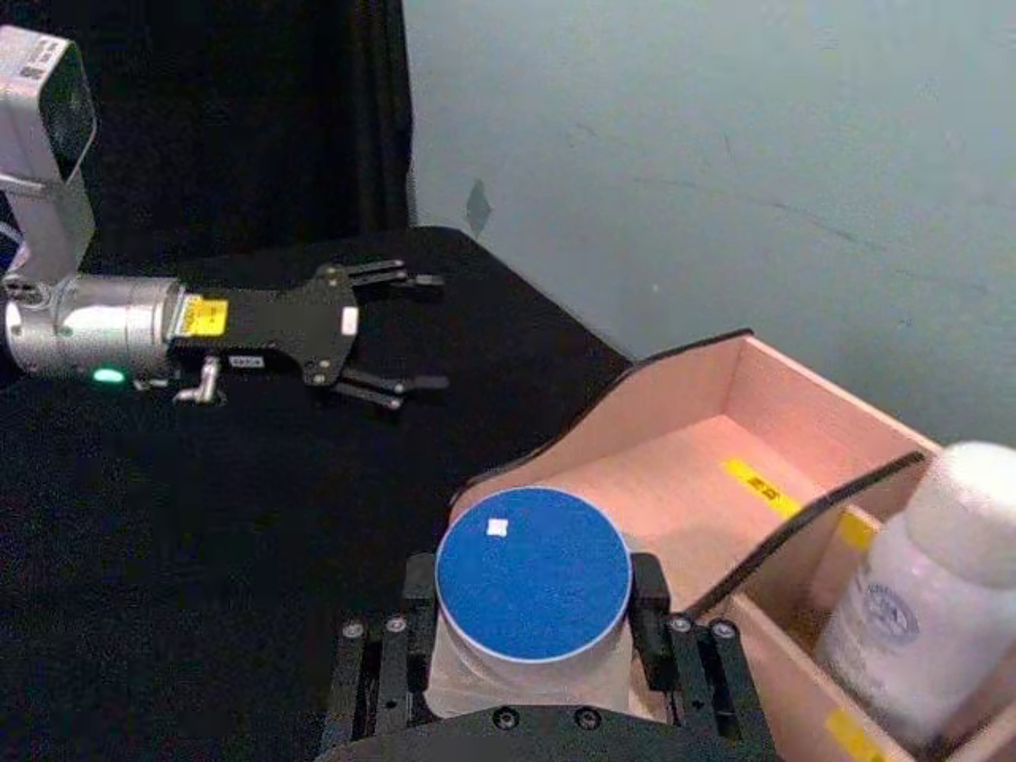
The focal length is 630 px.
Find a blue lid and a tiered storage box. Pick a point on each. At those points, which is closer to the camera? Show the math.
Blue lid: pixel (527, 577), depth ≈ 14.7 cm
Tiered storage box: pixel (699, 461), depth ≈ 34.2 cm
Depths: 14.7 < 34.2
Answer: blue lid
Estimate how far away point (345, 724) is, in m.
0.112
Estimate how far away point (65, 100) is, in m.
0.237
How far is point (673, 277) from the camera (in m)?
0.518
